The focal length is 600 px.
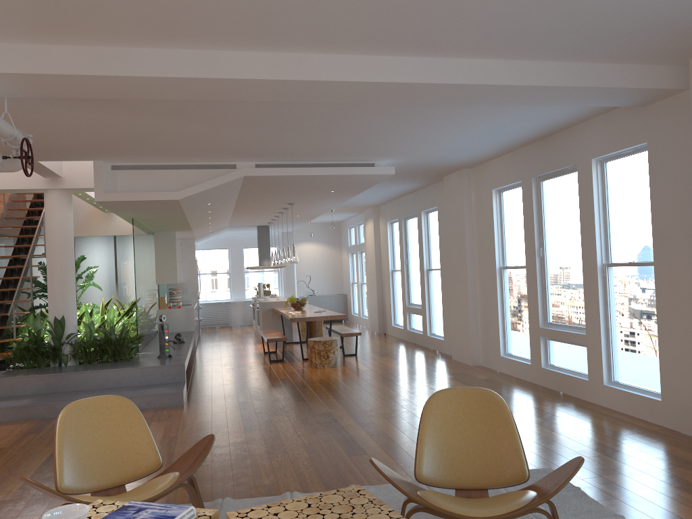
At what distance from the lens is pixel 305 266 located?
16462 millimetres

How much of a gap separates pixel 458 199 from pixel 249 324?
31.4 ft

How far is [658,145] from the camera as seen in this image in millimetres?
4809

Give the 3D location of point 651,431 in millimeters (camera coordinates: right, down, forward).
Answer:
(2432, 1368, 4766)

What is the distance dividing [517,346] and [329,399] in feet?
8.15

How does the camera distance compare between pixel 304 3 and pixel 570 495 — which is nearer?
pixel 304 3

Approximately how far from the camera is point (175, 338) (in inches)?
367

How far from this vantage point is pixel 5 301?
832 cm

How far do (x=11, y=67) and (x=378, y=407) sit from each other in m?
4.28

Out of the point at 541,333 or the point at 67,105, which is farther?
the point at 541,333

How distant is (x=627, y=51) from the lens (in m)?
4.10

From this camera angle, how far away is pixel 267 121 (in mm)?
5178

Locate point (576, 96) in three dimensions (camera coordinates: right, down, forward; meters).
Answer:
(1.74, -1.23, 4.53)

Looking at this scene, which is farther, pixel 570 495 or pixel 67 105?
pixel 67 105

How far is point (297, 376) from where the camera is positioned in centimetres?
806

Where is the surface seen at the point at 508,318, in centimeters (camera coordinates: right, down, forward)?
(205, 75, 755)

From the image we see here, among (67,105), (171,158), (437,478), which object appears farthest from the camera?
(171,158)

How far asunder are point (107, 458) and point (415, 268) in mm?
8088

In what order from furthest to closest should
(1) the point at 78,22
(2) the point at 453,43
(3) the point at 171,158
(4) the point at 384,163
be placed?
(4) the point at 384,163 → (3) the point at 171,158 → (2) the point at 453,43 → (1) the point at 78,22

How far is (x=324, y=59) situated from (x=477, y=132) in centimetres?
255

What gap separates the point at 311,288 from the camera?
16470 mm

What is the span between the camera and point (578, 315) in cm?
609

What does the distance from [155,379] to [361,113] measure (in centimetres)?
409
